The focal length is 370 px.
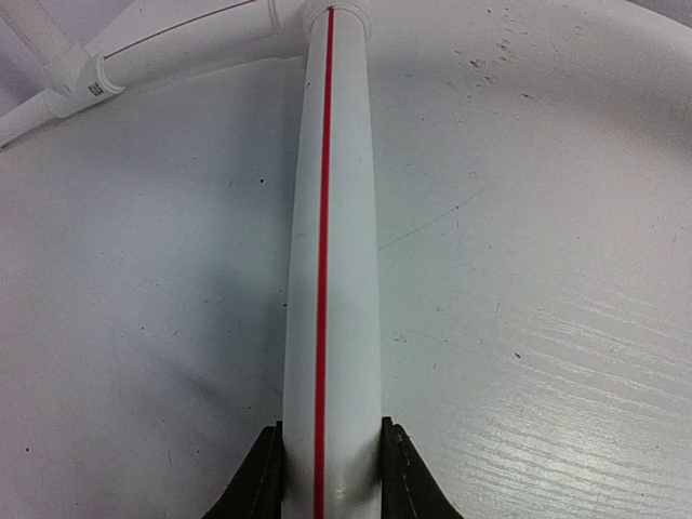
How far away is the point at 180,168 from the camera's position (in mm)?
168

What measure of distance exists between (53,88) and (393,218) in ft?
0.84

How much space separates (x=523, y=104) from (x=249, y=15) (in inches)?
5.97

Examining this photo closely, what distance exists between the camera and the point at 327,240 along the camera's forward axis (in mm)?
102

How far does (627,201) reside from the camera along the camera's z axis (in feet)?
0.39

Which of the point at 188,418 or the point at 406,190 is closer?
the point at 188,418

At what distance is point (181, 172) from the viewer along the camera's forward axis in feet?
0.55

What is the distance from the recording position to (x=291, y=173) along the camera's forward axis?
0.498 ft

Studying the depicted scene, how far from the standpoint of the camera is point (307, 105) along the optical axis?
13.2 centimetres

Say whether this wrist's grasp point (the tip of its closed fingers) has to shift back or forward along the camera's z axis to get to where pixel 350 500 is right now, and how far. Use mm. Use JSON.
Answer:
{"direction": "back", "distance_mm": 23}

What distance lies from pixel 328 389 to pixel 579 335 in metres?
0.09

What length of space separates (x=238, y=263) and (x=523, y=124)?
0.14 m

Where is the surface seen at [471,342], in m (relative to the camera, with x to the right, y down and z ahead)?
(0.043, 0.028, 0.109)

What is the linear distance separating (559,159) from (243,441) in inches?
6.37

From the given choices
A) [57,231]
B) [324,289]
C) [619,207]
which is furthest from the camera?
[57,231]

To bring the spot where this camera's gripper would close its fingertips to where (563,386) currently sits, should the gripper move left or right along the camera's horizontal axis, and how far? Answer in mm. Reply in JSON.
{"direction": "right", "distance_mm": 72}

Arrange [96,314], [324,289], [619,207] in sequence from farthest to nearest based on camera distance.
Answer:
[96,314], [619,207], [324,289]

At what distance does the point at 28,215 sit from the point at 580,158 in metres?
0.32

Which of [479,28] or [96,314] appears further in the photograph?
[479,28]

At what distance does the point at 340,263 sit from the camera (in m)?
0.10

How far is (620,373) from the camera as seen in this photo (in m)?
0.09

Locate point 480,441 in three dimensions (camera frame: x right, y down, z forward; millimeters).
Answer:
(44, 57, 96)

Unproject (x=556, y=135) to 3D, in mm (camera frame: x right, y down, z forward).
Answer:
(97, -51, 137)

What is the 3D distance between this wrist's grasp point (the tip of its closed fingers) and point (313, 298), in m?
0.04

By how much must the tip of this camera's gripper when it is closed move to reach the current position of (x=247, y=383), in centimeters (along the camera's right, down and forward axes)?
(-3.1, -0.7, 2.4)

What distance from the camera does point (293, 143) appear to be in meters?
0.16
